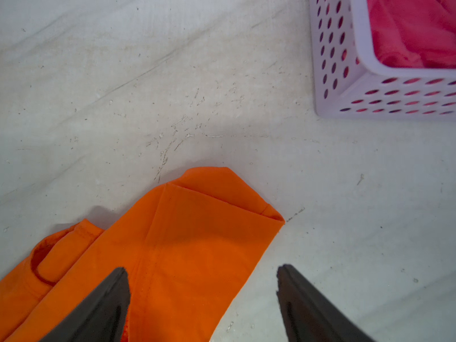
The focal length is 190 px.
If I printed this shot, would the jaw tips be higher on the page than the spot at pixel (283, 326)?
Yes.
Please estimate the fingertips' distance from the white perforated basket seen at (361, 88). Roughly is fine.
It's 17 cm.
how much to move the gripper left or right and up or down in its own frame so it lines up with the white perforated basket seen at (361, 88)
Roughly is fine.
Shift 12 cm right and 7 cm up.
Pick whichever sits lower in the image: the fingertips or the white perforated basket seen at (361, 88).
The fingertips are lower in the image.
